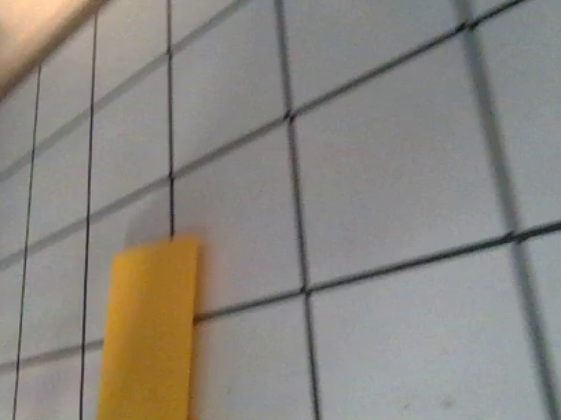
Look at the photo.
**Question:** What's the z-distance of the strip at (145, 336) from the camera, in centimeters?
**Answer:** ~33.6 cm.

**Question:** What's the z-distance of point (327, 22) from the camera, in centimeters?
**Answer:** ~30.8 cm.

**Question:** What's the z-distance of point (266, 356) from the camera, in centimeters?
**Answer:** ~27.3 cm.

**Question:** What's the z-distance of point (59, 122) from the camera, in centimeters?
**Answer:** ~49.1 cm.

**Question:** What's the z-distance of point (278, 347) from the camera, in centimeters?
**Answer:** ~27.0 cm.

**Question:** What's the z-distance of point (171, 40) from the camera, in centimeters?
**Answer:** ~40.4 cm.

